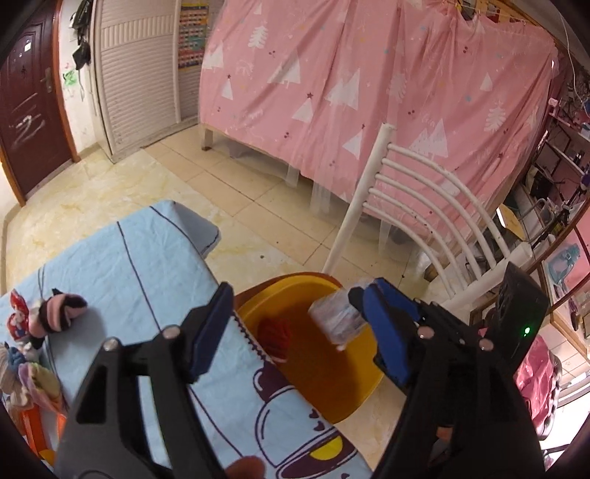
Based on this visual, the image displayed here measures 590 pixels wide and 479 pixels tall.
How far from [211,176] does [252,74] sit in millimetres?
757

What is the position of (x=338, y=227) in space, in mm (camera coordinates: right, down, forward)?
(247, -34, 1377)

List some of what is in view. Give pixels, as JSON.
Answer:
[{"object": "yellow basin", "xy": [332, 369]}]

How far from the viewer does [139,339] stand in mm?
163

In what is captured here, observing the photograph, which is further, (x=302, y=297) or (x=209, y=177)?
(x=209, y=177)

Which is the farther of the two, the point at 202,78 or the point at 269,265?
the point at 202,78

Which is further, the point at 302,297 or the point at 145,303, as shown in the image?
the point at 302,297

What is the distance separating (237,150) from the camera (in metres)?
1.677

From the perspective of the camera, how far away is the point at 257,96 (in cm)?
118.8

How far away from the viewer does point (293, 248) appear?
122.6cm

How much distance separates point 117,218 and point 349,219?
141.4cm

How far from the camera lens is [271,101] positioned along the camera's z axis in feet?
3.846

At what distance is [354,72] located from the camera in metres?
0.903

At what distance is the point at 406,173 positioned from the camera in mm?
390

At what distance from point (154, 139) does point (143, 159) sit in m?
0.312

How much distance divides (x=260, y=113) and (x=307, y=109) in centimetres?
32.0

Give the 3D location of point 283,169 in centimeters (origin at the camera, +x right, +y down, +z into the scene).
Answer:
(-10.0, -43.6, 152.9)

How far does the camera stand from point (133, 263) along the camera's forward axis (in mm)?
212
